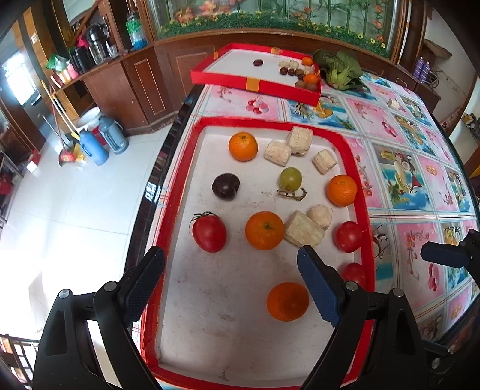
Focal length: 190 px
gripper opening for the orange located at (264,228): 3.5 cm
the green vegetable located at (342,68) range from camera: 28.5 cm
